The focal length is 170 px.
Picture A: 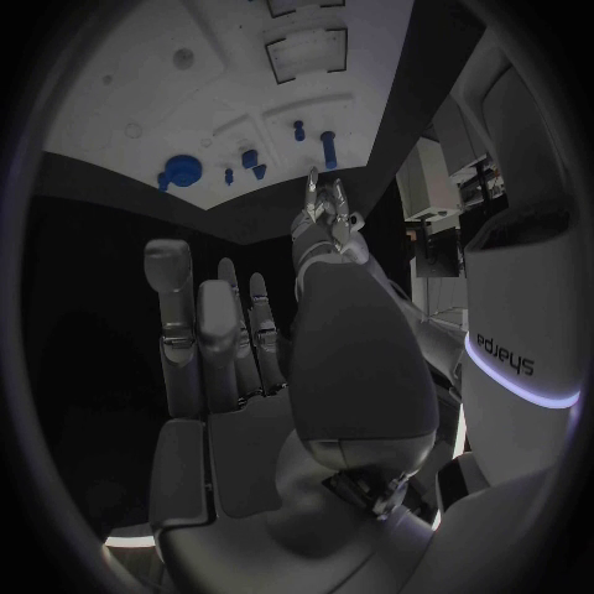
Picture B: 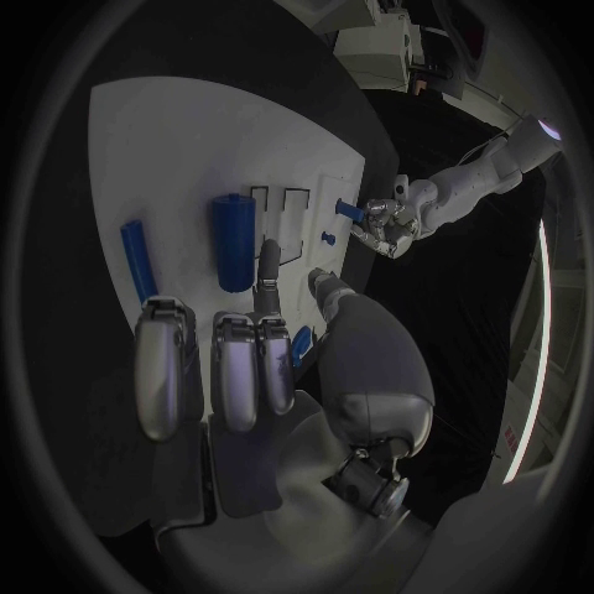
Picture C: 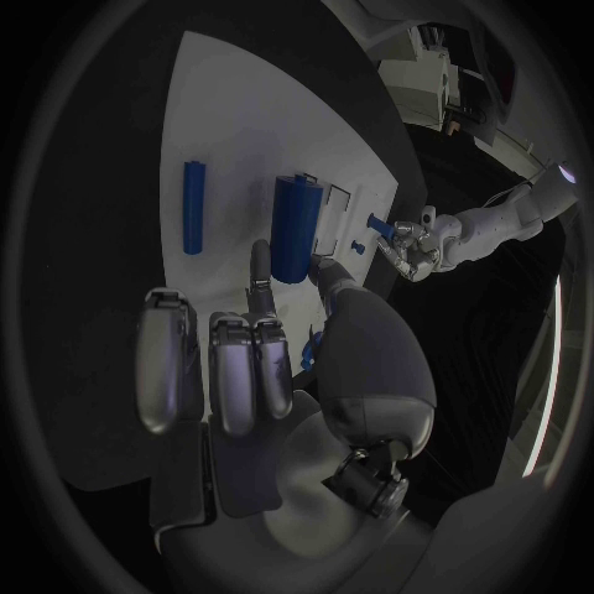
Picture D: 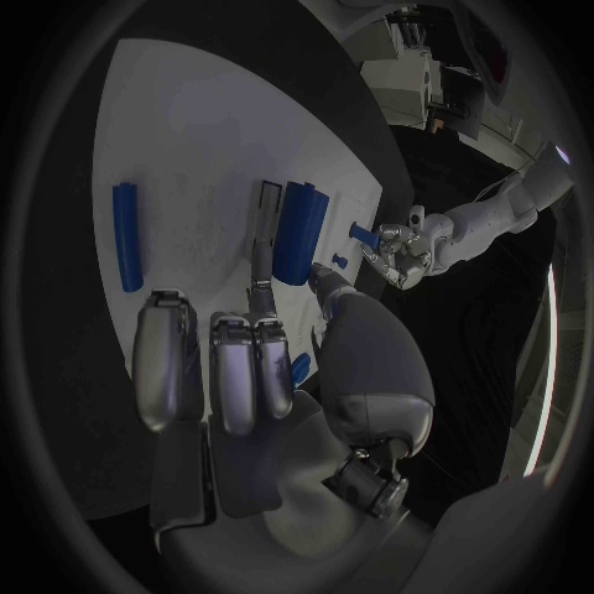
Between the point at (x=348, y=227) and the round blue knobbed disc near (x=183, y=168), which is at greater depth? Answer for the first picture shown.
the point at (x=348, y=227)
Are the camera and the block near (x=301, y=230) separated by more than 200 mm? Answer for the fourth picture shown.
no
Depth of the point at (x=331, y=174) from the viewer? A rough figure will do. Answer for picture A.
304 mm
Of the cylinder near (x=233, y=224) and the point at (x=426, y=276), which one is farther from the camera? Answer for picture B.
the point at (x=426, y=276)
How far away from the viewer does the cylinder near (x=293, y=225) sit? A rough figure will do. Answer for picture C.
103 mm
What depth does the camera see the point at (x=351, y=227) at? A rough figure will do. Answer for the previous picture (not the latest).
228 mm
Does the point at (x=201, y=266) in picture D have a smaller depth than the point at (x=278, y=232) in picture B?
yes
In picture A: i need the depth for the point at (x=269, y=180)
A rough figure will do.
298 mm
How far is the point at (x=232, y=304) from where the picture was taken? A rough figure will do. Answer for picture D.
149 mm
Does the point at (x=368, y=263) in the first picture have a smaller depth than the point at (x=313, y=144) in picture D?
no
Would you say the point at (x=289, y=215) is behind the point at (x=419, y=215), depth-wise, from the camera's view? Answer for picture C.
no
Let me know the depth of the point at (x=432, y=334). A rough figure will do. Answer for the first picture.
397 mm
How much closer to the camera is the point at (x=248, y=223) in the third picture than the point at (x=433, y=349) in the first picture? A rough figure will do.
249 mm
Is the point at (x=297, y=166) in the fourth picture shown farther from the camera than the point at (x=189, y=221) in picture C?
yes
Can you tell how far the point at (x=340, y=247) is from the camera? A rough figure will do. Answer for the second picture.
315 mm
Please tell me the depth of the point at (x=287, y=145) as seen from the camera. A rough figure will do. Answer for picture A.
211 mm
